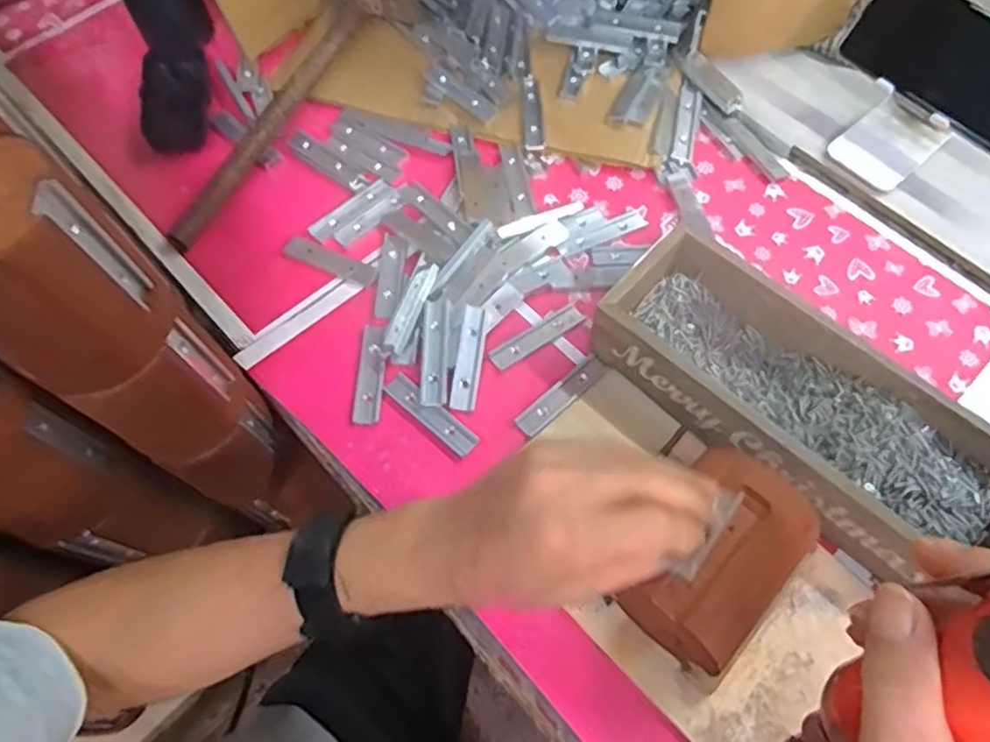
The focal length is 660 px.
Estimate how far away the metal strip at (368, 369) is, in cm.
48.2
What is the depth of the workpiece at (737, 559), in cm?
38.2
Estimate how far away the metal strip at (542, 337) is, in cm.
49.7
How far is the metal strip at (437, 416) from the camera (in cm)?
46.9
